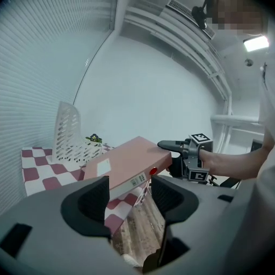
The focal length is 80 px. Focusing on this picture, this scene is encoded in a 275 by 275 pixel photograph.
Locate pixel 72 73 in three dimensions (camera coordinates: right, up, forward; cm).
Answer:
(-57.8, 58.5, 47.9)

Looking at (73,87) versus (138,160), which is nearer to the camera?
(138,160)

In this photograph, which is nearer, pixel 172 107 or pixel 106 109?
pixel 106 109

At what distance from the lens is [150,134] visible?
4.231 ft

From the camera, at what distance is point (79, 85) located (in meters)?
0.682

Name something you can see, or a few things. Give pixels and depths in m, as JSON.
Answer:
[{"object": "folder", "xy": [125, 161], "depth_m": 0.265}]

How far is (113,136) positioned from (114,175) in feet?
3.249

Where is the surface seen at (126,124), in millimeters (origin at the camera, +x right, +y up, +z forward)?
(-162, 188, 1180)

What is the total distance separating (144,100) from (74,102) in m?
0.953

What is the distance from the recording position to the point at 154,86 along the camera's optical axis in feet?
3.842

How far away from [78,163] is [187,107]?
1790 millimetres

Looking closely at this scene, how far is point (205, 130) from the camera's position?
62.97 inches

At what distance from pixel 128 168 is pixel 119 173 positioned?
0.030 meters

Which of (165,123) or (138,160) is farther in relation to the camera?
(165,123)

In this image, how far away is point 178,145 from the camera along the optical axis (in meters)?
0.258

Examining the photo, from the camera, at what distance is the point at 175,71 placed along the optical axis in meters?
1.228

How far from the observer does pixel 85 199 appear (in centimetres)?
5.8

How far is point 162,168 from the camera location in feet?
0.810
